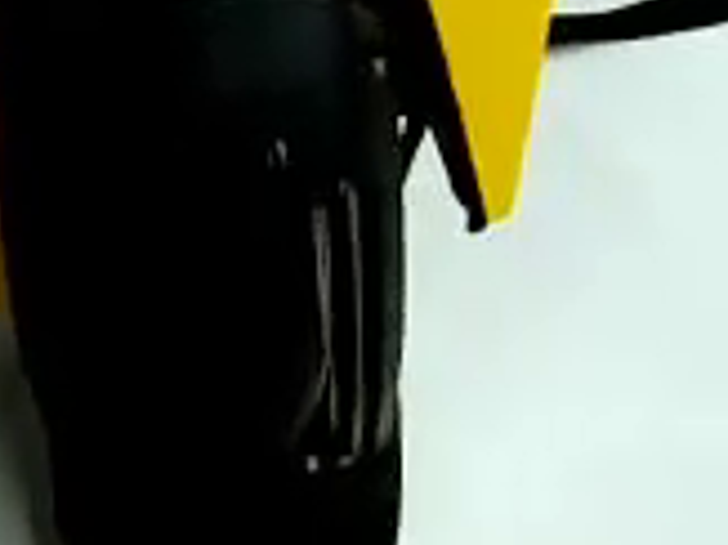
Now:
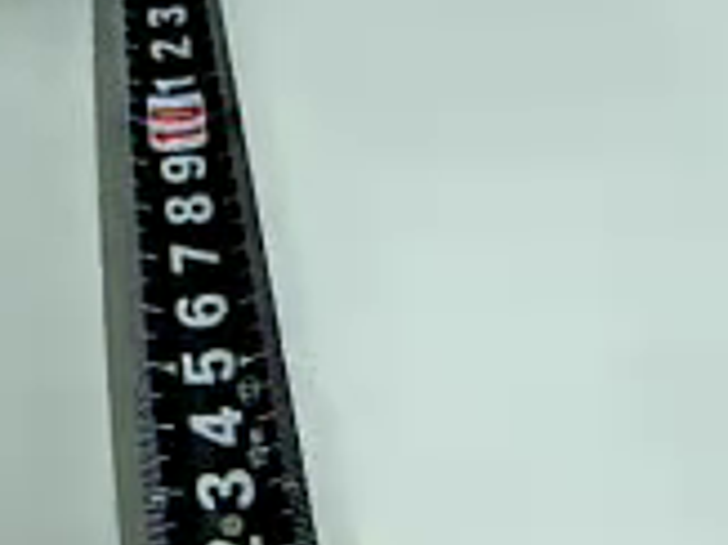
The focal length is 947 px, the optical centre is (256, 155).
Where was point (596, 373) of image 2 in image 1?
out of view
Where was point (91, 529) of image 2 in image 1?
out of view
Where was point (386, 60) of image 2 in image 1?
out of view
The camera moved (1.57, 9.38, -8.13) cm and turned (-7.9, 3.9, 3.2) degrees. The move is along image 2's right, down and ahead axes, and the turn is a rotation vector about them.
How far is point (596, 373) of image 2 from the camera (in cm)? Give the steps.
Match in image 1: out of view, so can't triangulate
Depth ≈ 14.9 cm
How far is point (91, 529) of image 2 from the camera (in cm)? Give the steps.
Match in image 1: out of view, so can't triangulate
Depth ≈ 13.4 cm
